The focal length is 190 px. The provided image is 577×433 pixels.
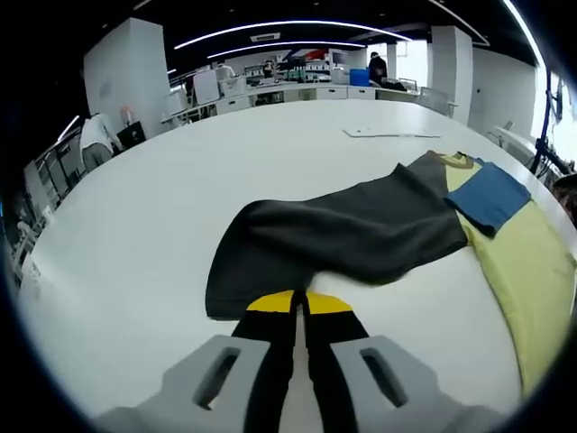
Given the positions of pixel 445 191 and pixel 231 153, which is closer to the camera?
pixel 445 191

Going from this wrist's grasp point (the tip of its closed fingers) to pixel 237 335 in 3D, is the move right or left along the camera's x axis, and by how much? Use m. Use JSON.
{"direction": "left", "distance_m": 0.022}

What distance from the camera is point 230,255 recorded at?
15.6cm

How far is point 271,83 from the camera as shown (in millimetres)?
4403

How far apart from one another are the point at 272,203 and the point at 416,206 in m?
0.159

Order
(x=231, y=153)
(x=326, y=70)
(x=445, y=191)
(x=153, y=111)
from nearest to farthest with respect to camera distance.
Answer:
(x=445, y=191)
(x=231, y=153)
(x=153, y=111)
(x=326, y=70)

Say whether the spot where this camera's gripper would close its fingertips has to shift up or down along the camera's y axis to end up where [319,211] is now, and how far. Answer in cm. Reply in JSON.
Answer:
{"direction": "up", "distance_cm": 5.1}

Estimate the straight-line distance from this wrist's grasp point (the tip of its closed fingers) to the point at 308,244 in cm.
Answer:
4.3

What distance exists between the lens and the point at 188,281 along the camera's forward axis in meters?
0.144

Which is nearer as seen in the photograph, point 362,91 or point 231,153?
point 231,153

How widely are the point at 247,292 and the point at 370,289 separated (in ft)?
0.308

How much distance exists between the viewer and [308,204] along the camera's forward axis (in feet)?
0.678

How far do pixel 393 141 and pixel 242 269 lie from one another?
0.383 meters

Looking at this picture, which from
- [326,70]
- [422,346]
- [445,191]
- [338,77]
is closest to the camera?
[422,346]

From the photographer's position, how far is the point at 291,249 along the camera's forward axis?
0.158 metres

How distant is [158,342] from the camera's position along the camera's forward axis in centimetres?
9.6

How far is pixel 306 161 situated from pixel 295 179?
56 mm

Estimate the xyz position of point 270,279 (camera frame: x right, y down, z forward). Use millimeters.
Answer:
(-21, 52, 142)

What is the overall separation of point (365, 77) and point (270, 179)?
8.554 ft

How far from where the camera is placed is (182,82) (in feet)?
12.660

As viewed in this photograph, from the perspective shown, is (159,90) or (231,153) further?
(159,90)

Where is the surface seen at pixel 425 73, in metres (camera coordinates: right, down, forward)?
(3.356, -3.617, 3.099)

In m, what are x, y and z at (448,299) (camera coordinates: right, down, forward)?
(0.123, 0.071, 0.106)

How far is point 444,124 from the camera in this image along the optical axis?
54.2cm

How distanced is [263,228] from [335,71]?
10.016 ft

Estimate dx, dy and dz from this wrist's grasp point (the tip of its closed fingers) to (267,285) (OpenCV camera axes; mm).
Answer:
(-21, 6, 14)

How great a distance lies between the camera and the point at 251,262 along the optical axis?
15.3 cm
